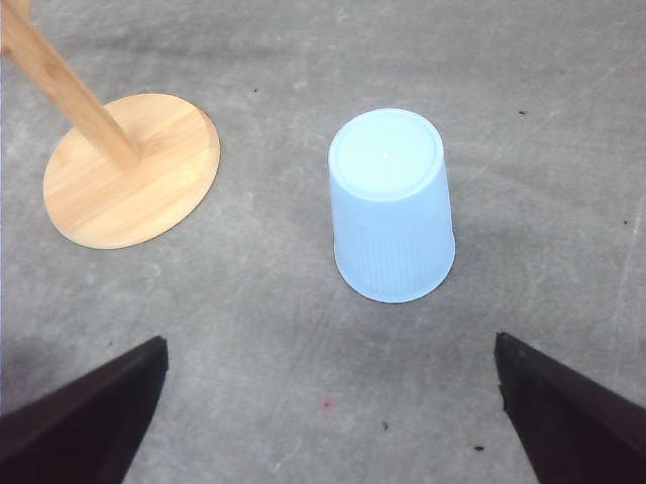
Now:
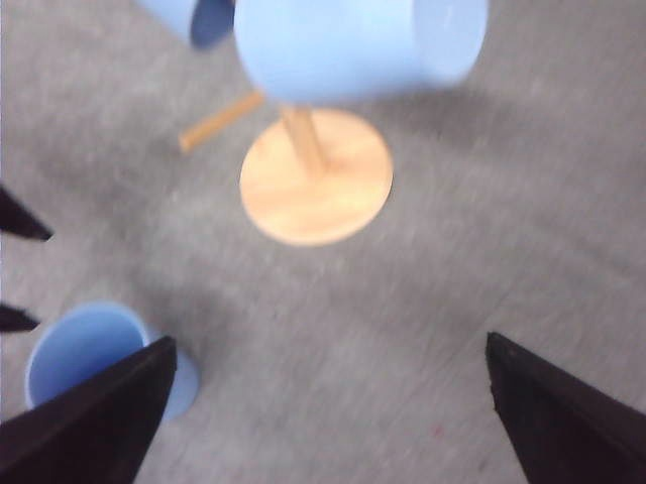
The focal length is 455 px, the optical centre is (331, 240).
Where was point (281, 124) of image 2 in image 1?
[76, 127]
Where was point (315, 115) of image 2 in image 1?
[112, 106]
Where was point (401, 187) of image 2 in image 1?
[228, 153]
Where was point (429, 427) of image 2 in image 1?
[317, 402]
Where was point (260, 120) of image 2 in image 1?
[56, 132]
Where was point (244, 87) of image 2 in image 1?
[32, 104]
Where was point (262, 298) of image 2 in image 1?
[92, 326]
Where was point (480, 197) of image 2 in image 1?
[314, 137]
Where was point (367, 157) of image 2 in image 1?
[180, 132]
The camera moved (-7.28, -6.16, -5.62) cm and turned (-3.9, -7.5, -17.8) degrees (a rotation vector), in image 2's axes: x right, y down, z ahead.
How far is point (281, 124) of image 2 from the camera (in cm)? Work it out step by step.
In image 1: (76, 127)
Lens distortion: small
With the camera's turn undone = (76, 127) rotated by (3.9, 7.5, 17.8) degrees = (192, 39)
Disparity in x = 192 - 281 = -89 px
Pixels from centre = 192 - 331 = -139 px
Depth = (focal length * move right - pixels from centre * move ahead) / disparity = (455 * (-7.28) - (-139) * (-5.62)) / (-89) = (-3312.4 - 781.18) / (-89) = -4093.58 / (-89) = 46.0 cm
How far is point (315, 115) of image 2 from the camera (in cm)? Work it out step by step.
In image 1: (112, 106)
Lens distortion: small
With the camera's turn undone = (112, 106) rotated by (3.9, 7.5, 17.8) degrees = (230, 28)
Disparity in y = 28 - 115 = -87 px
Pixels from centre = 28 - 240 = -212 px
Depth = (focal length * move down - pixels from centre * move ahead) / disparity = (455 * (-6.16) - (-212) * (-5.62)) / (-87) = (-2802.8 - 1191.44) / (-87) = -3994.24 / (-87) = 45.9 cm
